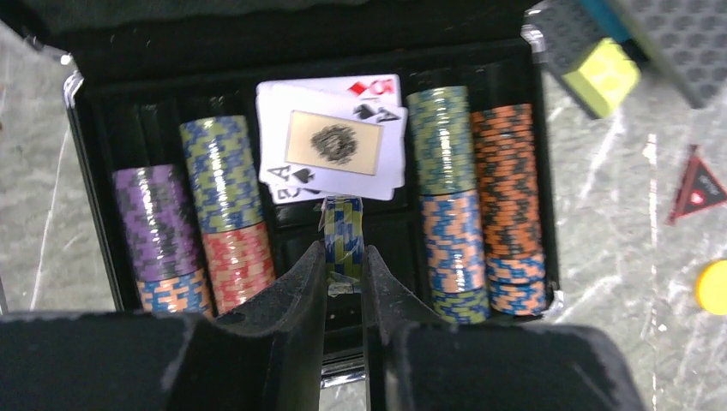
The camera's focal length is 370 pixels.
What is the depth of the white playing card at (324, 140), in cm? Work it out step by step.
Actual span ≈ 9.3 cm
Edge pixels: (260, 132), (402, 150)
Span in pixels = √((402 - 260)² + (150 - 132)²) = 143 px
Depth = focal length · actual span / span in pixels = 370 · 9.3 / 143 = 24.1 cm
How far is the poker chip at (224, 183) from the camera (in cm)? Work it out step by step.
Actual span ≈ 6.6 cm
Edge pixels: (211, 117), (233, 229)
Span in pixels = √((233 - 211)² + (229 - 117)²) = 114 px
Depth = focal length · actual span / span in pixels = 370 · 6.6 / 114 = 21.4 cm
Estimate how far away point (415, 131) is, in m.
0.243
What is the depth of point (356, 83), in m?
0.240
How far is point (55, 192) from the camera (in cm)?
24.6
